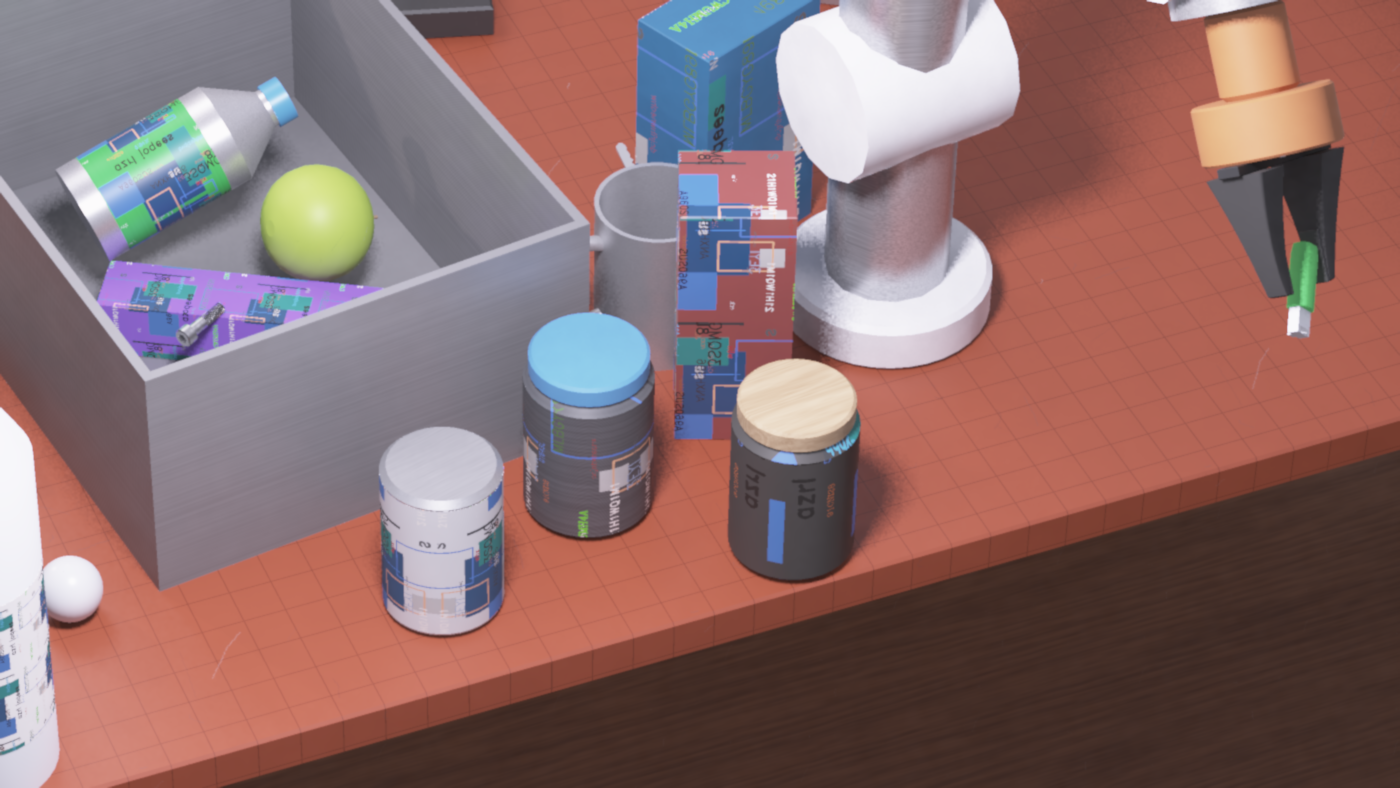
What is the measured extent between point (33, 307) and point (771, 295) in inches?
17.90

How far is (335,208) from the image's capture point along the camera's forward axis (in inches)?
123.90

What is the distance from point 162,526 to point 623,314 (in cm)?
35.0

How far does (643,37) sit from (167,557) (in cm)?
46.4

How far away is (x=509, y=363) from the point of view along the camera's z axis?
10.045 feet

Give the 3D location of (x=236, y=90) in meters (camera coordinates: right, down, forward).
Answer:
(-0.313, -0.205, 3.353)

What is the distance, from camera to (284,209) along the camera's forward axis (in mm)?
3151

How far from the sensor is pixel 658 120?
319.8 centimetres

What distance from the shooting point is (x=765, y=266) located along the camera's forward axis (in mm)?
3040

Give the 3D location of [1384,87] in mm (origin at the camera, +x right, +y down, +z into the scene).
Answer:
(472, -212, 3424)

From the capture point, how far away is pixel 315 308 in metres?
3.15

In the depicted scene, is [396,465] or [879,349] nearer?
[396,465]

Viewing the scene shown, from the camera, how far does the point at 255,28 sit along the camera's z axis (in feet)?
10.92

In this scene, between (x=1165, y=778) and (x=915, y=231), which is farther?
(x=1165, y=778)

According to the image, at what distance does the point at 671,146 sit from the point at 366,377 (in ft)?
1.01

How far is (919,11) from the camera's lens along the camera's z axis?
119.30 inches

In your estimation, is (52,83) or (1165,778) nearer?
(52,83)
